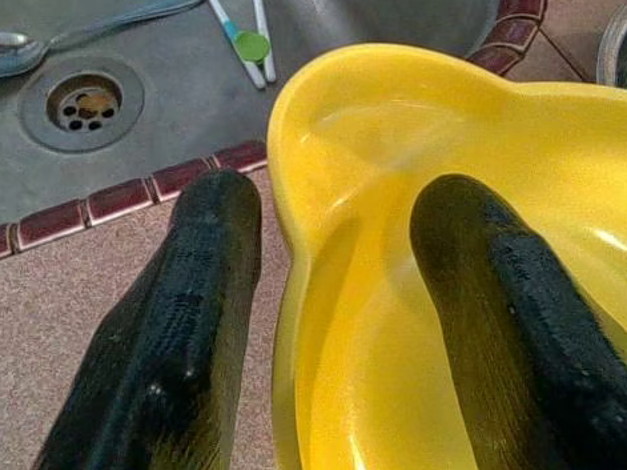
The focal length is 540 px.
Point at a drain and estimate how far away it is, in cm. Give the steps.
Pixel: (83, 103)
Edges: (23, 124), (140, 85)
Size in pixels = √((140 - 23)² + (124 - 85)²) = 123 px
Physical size ≈ 8.1 cm
Distance = focal length · physical size / size in pixels = 540 · 8.1 / 123 = 35.6 cm
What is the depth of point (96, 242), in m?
0.151
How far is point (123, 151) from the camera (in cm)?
35.3
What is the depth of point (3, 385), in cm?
13.1
